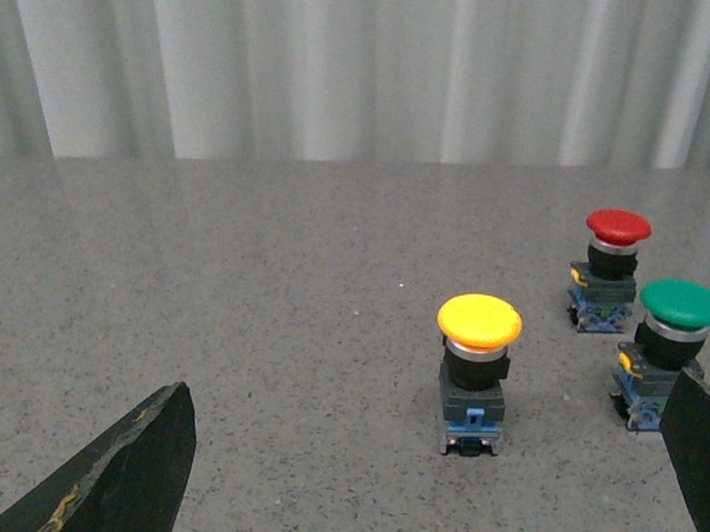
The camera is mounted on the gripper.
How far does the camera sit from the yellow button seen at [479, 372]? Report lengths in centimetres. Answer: about 26.3 cm
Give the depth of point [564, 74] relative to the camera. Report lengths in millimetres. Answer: about 638 mm
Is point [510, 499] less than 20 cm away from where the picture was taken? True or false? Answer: false
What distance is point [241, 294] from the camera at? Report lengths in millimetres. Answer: about 419 mm
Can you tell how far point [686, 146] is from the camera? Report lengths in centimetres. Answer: about 65.9 cm
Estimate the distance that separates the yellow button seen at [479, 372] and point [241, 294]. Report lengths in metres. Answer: about 0.211 m
